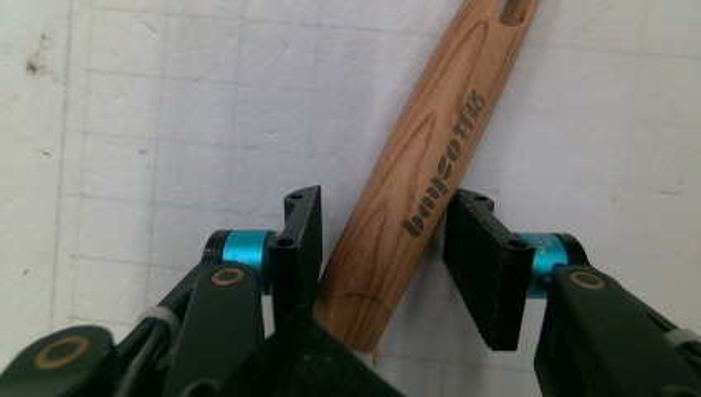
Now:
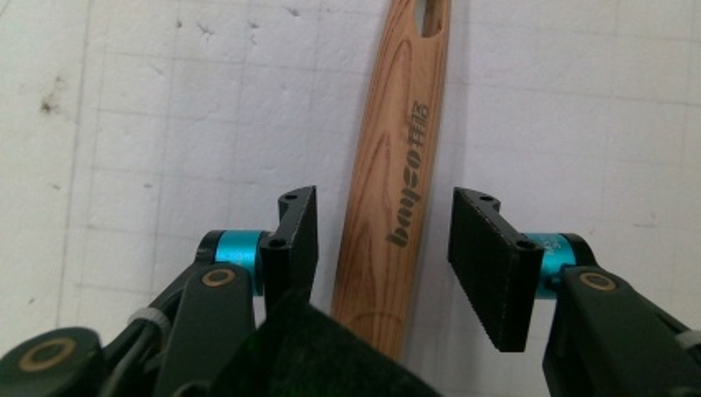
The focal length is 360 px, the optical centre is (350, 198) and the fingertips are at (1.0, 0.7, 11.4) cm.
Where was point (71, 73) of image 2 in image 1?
[57, 31]
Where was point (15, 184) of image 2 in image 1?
[2, 150]
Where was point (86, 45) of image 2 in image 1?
[72, 0]
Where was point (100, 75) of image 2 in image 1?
[88, 32]
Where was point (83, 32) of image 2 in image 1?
out of view
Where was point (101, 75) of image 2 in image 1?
[89, 32]
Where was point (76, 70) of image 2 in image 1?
[62, 27]
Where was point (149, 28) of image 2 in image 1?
out of view
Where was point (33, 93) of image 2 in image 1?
[17, 52]
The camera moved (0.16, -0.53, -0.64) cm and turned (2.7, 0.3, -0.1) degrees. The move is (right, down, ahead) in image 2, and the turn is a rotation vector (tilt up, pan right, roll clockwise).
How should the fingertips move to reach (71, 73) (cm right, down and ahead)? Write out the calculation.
Match in image 1: (57, 31)
Lens distortion: small
Without the rotation = (57, 31) rotated by (-2.7, -0.3, 0.1) degrees = (60, 50)
Shift in y = 50 − 73 = -23 px
Pixels from centre = 50 − 198 = -148 px
Depth = (focal length × move down − pixels from centre × move ahead) ÷ shift = (360 × (-0.53) − (-148) × (-0.64)) ÷ (-23) = (-190.8 − 94.72) ÷ (-23) = -285.52 ÷ (-23) = 12.4 cm
Right of the camera = (x − centre x) × depth ÷ focal length = (71 − 350) × 12.4 ÷ 360 = -9.6 cm
Down from the camera = (y − centre y) × depth ÷ focal length = (73 − 198) × 12.4 ÷ 360 = -4.3 cm
From the fingertips = (right, down, depth) − fingertips = (-9.6, -4.3, 12.4) − (1.0, 0.7, 11.4) = (-10.6, -5.0, 1.0) cm
Would the fingertips close on that exact spot? no
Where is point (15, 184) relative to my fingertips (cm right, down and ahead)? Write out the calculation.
Match in image 1: (2, 150)
Lens distortion: small
Without the rotation = (2, 150) rotated by (-2.7, -0.3, 0.1) degrees = (0, 166)
Shift in y = 166 − 184 = -18 px
Pixels from centre = 166 − 198 = -32 px
Depth = (focal length × move down − pixels from centre × move ahead) ÷ shift = (360 × (-0.53) − (-32) × (-0.64)) ÷ (-18) = (-190.8 − 20.48) ÷ (-18) = -211.28 ÷ (-18) = 11.7 cm
Right of the camera = (x − centre x) × depth ÷ focal length = (15 − 350) × 11.7 ÷ 360 = -10.9 cm
Down from the camera = (y − centre y) × depth ÷ focal length = (184 − 198) × 11.7 ÷ 360 = -0.5 cm
From the fingertips = (right, down, depth) − fingertips = (-10.9, -0.5, 11.7) − (1.0, 0.7, 11.4) = (-11.9, -1.2, 0.3) cm
Would the fingertips close on that exact spot? no
